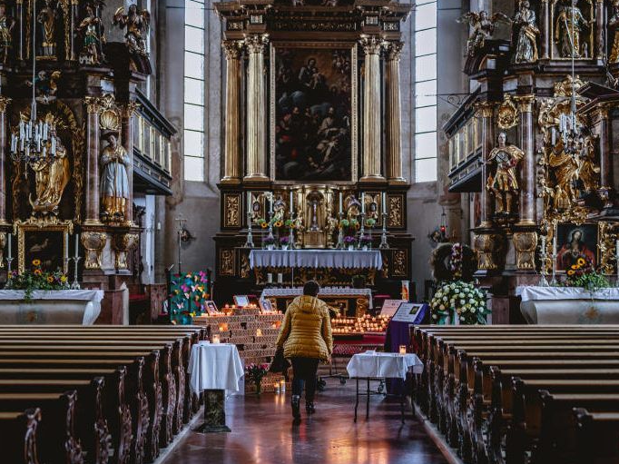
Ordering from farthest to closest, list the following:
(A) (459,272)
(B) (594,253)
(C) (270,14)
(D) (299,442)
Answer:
(C) (270,14) → (A) (459,272) → (B) (594,253) → (D) (299,442)

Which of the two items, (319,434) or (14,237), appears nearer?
(319,434)

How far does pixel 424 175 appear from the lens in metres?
28.1

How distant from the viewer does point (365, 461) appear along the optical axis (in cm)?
815

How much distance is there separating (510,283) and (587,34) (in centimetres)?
562

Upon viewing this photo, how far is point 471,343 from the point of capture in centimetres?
878

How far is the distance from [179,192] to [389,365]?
17465 millimetres

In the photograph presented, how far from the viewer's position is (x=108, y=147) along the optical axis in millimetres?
17760

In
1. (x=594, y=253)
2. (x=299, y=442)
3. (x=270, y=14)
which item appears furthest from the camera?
(x=270, y=14)

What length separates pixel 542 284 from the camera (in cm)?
1633

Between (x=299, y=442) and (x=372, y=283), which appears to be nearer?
(x=299, y=442)

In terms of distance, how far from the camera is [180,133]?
26.9 meters

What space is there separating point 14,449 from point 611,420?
3.00 metres

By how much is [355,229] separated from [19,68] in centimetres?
1062

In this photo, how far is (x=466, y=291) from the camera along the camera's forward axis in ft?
45.6

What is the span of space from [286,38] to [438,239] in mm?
7623

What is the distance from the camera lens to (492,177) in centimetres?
1834

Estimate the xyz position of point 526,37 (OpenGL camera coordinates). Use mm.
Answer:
(4628, 4135, -17895)

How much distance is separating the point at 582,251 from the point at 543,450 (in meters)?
12.6

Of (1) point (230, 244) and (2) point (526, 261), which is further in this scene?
(1) point (230, 244)

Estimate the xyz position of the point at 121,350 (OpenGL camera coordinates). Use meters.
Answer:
(-1.80, -1.13, -8.04)

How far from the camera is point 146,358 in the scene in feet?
25.3

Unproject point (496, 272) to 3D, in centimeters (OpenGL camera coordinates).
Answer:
(401, -88, -1807)
